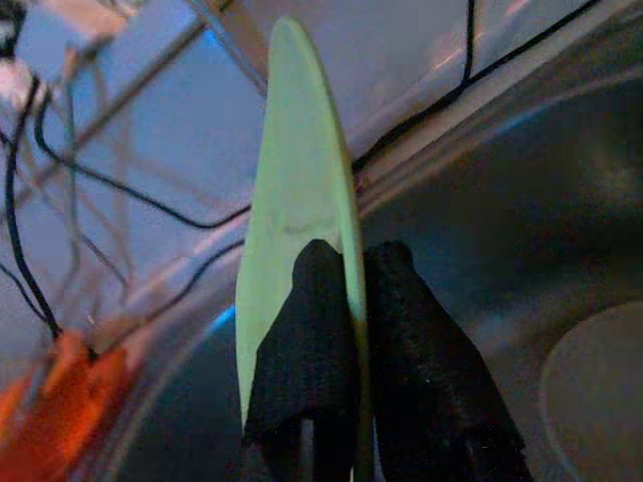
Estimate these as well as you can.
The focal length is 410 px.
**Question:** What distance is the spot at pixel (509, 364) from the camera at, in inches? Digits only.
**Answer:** 14.0

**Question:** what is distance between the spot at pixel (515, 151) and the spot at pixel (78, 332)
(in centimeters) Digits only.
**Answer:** 52.8

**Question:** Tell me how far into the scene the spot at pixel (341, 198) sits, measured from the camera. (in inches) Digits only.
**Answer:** 3.2

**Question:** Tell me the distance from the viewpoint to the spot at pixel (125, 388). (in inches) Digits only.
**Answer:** 14.9

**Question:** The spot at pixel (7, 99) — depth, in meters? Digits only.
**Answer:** 0.371

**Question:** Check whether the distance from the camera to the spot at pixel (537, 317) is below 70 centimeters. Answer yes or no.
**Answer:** yes

